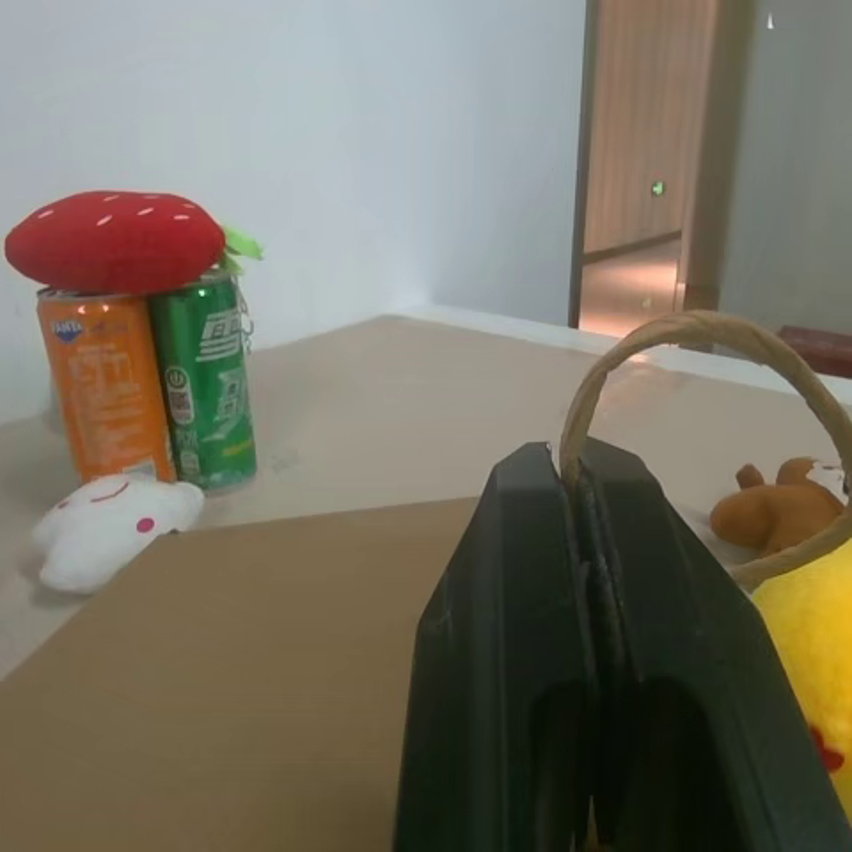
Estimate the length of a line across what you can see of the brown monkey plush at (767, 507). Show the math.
Real size ≈ 6.5 cm
Edges: (721, 538), (810, 479)
Size in pixels = √((810 - 721)² + (538 - 479)²) = 107 px
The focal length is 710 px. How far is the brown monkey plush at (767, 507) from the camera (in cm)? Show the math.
Distance = focal length · real size / size in pixels = 710 · 6.5 / 107 = 43.1 cm
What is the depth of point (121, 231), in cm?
38.9
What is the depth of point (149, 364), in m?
0.43
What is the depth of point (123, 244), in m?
0.39
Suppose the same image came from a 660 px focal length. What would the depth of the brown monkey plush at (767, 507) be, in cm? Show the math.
Distance = focal length · real size / size in pixels = 660 · 6.5 / 107 = 40.1 cm
